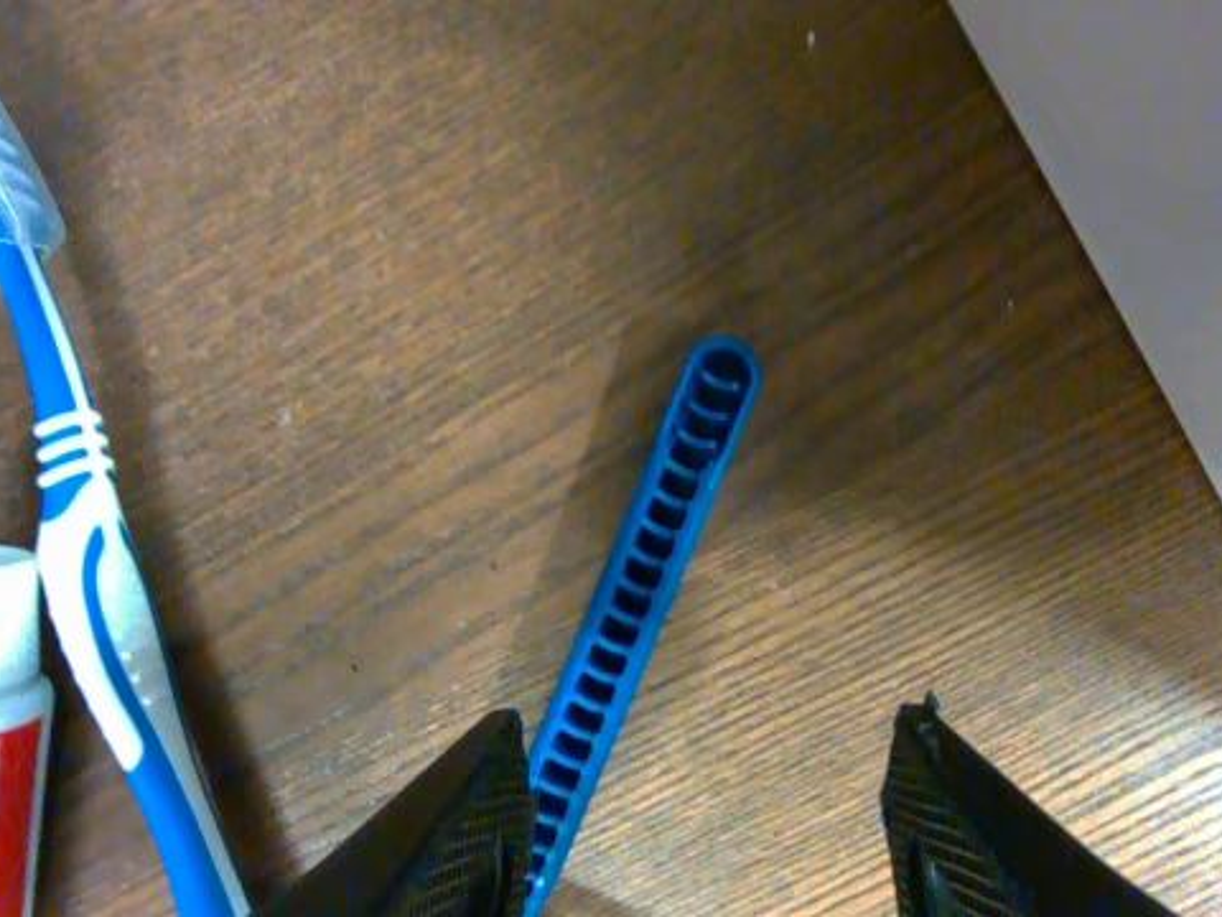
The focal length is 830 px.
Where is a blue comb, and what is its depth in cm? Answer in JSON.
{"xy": [716, 393], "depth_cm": 11.9}
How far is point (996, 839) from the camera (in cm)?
6.4
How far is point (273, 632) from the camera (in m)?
0.128
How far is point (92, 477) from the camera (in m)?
0.118
